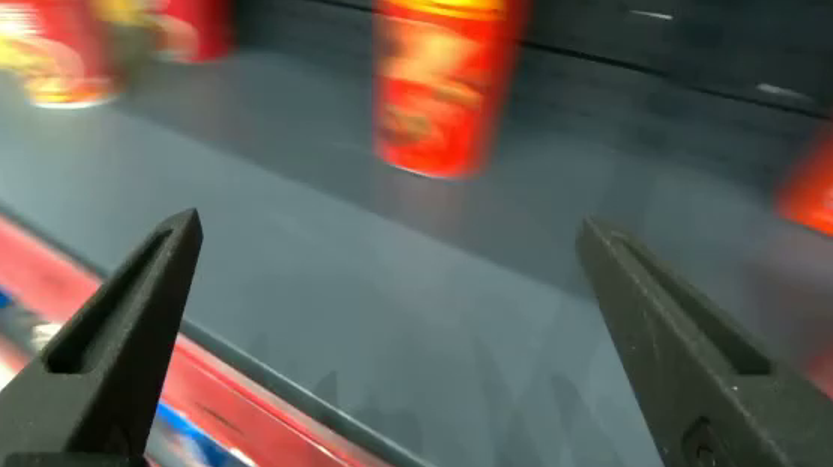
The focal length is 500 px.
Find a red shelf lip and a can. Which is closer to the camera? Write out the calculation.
Red shelf lip: pixel (41, 277), depth ≈ 33.1 cm
Can: pixel (35, 3), depth ≈ 37.2 cm
Compare the depths: 33.1 < 37.2
Closer to the camera: red shelf lip
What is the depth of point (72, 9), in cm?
38.6
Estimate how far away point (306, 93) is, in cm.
45.3
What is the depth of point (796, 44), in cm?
33.8
